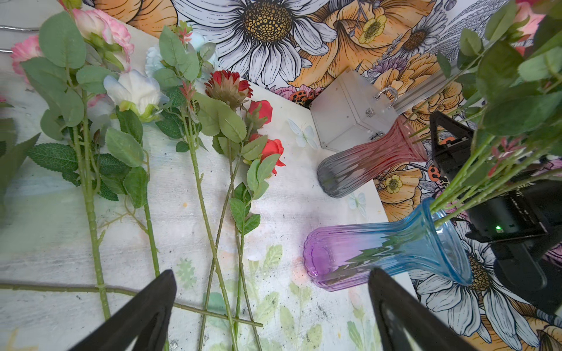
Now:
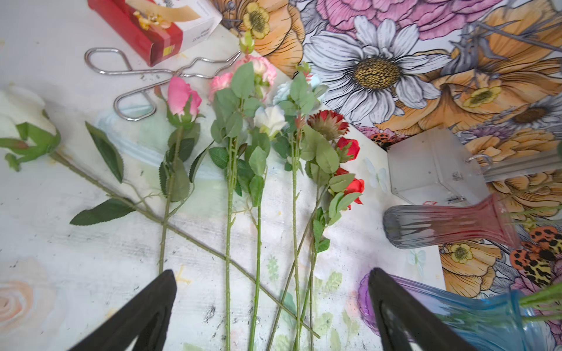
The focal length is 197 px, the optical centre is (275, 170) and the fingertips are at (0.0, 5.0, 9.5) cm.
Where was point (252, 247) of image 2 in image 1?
[148, 259]
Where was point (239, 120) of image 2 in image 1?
[77, 100]
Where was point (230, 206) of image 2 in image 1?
[94, 219]
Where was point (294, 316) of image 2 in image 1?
[226, 317]
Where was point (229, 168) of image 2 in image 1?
[80, 168]
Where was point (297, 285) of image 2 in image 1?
[222, 280]
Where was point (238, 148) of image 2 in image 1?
[92, 138]
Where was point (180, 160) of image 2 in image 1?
out of view
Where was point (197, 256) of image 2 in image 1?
[45, 306]
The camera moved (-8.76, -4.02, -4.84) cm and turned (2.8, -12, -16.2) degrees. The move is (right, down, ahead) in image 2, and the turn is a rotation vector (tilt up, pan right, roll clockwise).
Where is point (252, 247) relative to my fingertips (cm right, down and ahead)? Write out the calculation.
In image 1: (148, 259)
Lens distortion: small
Corrected for the turn = (148, 259) rotated by (-2.8, 12, 16.2) degrees = (180, 230)
Disparity in x = 180 - 252 = -72 px
Pixels from centre = 180 - 275 = -95 px
Depth = (focal length · move right - pixels from centre · move ahead) / disparity = (197 · (-8.76) - (-95) · (-4.84)) / (-72) = (-1725.72 - 459.8) / (-72) = -2185.52 / (-72) = 30.4 cm
Right of the camera ≈ -3.4 cm
Down from the camera ≈ 11.2 cm
From the fingertips = (right, down, depth) - fingertips = (-3.4, 11.2, 30.4) - (0.0, 5.0, 9.5) = (-3.4, 6.2, 20.9) cm
Between the fingers? no
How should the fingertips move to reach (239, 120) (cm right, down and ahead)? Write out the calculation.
In image 1: (77, 100)
Lens distortion: small
Corrected for the turn = (77, 100) rotated by (-2.8, 12, 16.2) degrees = (169, 82)
Disparity in x = 169 - 239 = -70 px
Pixels from centre = 169 - 275 = -106 px
Depth = (focal length · move right - pixels from centre · move ahead) / disparity = (197 · (-8.76) - (-106) · (-4.84)) / (-70) = (-1725.72 - 513.04) / (-70) = -2238.76 / (-70) = 32.0 cm
Right of the camera ≈ -5.8 cm
Down from the camera ≈ -7.6 cm
From the fingertips = (right, down, depth) - fingertips = (-5.8, -7.6, 32.0) - (0.0, 5.0, 9.5) = (-5.8, -12.6, 22.5) cm
Between the fingers? no
